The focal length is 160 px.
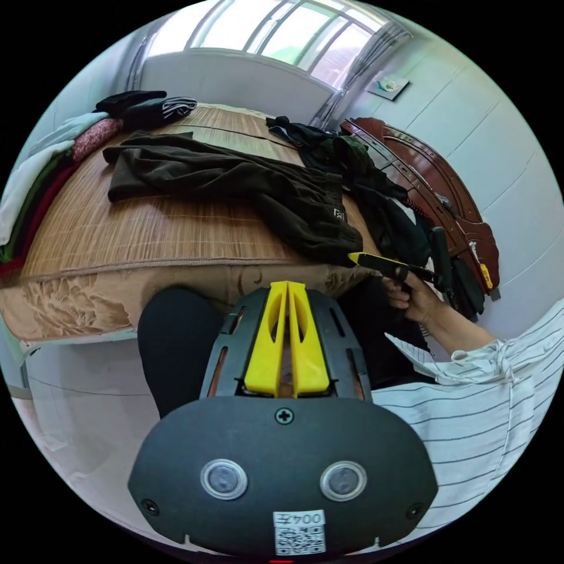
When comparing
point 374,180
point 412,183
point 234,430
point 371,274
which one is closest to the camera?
point 234,430

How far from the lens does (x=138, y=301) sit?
22.0 cm

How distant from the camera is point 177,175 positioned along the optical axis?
267 millimetres

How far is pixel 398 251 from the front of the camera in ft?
2.02

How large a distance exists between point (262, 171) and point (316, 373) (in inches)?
16.36

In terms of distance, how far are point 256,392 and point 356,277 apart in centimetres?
48.6

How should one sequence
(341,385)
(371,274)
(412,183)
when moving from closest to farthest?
(341,385) < (371,274) < (412,183)

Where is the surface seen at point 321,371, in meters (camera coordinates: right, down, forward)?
(0.016, 0.037, 0.067)

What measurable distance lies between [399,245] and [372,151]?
5.065ft

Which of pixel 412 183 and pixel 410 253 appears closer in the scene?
pixel 410 253

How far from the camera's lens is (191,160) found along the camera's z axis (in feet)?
0.93

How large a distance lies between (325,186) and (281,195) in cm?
25.6

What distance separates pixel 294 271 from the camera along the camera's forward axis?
0.36 m

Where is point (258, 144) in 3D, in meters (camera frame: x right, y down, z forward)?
(-0.130, -0.682, 0.604)

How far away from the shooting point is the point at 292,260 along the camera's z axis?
1.173ft

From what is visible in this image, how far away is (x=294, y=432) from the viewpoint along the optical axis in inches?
1.63

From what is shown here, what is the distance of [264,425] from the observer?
0.04 meters

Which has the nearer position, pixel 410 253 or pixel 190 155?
pixel 190 155

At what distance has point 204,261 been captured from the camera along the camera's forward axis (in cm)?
26.6

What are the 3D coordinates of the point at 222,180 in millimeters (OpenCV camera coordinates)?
(-132, -226, 290)

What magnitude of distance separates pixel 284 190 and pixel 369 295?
379 mm

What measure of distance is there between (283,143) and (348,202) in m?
0.52

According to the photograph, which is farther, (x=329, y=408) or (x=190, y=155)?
(x=190, y=155)
